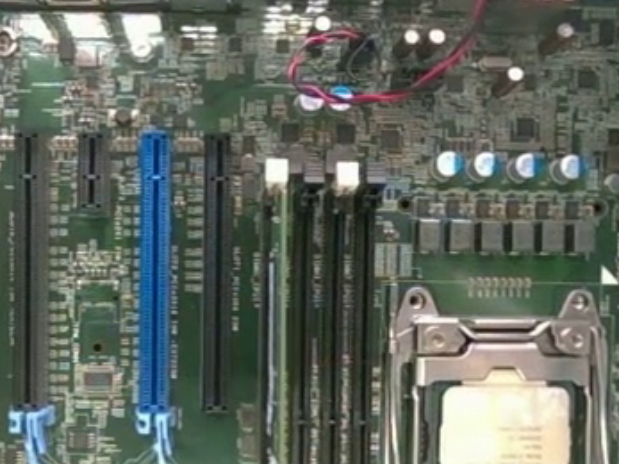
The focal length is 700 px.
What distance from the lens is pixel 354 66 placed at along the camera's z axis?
24.4 cm

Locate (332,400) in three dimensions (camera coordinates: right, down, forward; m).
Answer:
(0.008, 0.056, 0.233)

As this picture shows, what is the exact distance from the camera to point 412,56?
0.812ft

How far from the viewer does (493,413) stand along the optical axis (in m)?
0.236

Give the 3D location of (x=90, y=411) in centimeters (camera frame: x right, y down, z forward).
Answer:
(-7.3, 5.9, 22.3)

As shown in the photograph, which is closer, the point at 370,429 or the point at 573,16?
the point at 370,429

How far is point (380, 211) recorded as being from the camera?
0.797 feet

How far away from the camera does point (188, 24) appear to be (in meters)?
0.240

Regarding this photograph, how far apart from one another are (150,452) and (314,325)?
0.069 meters

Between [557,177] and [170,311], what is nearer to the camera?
[170,311]

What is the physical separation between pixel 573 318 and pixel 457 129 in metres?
0.075

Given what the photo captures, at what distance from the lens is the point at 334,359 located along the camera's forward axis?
23.5 centimetres

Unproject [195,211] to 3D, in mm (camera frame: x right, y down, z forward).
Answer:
(-38, -7, 234)

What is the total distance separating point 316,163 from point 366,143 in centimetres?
2.9

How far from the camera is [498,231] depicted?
24.2 cm

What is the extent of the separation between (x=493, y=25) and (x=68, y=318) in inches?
6.79

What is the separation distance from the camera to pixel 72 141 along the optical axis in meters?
0.230

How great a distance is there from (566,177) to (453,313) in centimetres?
5.7

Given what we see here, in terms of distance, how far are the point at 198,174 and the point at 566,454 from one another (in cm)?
15.4

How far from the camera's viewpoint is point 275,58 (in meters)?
0.243

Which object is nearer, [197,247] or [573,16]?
[197,247]
